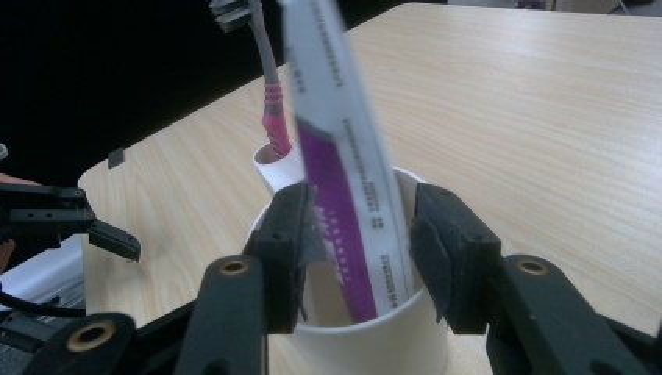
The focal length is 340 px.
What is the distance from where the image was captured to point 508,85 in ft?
1.11

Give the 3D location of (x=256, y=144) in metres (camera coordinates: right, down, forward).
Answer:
(-0.082, -0.047, 0.378)

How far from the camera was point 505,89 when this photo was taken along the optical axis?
13.13 inches

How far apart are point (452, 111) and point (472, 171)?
0.289ft

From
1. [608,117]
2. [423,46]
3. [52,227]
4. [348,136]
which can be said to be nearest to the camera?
[348,136]

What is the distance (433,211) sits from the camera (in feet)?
0.29

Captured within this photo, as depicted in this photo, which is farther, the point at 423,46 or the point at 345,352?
the point at 423,46

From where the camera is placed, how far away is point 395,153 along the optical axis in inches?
11.98

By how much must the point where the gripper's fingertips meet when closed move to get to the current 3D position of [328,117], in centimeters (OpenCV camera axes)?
(-0.9, -2.9, 0.0)

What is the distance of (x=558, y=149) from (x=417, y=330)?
0.773 ft

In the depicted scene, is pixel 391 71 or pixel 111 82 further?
pixel 111 82

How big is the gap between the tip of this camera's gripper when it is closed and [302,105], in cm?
3.8

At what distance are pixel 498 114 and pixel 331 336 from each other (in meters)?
0.29

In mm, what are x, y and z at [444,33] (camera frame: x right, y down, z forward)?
(156, -210, 463)

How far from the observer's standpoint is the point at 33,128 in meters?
0.57

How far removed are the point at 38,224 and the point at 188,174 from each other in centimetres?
14.6

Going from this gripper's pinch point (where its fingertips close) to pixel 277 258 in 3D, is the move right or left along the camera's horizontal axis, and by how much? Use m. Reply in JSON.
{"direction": "left", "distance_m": 0.020}

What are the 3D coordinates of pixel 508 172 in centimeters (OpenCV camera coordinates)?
(13.4, -1.1, 25.5)

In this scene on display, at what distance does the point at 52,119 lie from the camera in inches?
22.42

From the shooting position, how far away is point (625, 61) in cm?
31.7

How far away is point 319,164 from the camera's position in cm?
9.5

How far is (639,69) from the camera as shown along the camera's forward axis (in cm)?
30.3

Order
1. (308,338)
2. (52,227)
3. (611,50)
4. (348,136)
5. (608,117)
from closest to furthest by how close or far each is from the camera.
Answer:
(308,338) → (348,136) → (52,227) → (608,117) → (611,50)

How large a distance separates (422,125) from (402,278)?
25.2 cm

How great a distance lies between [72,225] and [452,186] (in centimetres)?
28.9

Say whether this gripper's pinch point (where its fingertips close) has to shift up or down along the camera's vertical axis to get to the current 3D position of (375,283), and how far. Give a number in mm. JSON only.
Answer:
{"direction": "down", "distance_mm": 21}
